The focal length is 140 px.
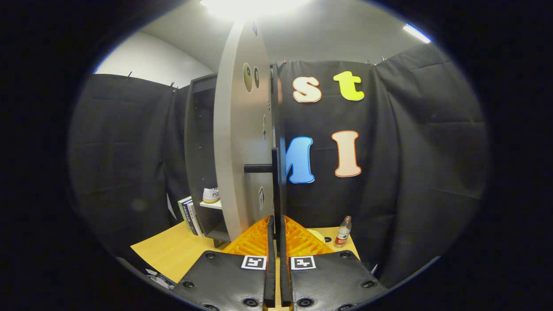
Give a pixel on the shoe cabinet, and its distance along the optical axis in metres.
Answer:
[197,145], 0.574 metres

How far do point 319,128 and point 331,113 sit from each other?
13.2 centimetres

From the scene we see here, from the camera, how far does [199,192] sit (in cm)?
55.2

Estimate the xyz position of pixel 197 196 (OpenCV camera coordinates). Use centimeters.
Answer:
(-34.2, 19.6, 53.3)

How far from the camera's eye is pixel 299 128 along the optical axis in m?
0.80

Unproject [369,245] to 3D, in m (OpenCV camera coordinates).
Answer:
(0.661, 0.727, 0.664)

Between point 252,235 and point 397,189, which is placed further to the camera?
point 397,189

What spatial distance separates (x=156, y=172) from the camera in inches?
33.34

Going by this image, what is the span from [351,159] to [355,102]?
0.40m

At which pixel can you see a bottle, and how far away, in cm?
[343, 232], 52.5 cm

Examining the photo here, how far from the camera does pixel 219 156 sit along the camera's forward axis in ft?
0.36

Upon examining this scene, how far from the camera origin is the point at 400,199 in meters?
0.56

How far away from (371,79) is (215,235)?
1351mm

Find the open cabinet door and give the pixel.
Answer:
(243,141)

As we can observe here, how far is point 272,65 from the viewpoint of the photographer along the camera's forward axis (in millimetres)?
423

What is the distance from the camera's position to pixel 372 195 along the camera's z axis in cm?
69.0

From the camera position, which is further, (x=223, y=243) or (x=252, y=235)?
(x=223, y=243)

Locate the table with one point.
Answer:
[170,249]

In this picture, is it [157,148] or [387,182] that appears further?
[157,148]

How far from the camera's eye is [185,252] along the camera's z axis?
17.92 inches

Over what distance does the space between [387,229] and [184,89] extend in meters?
1.97
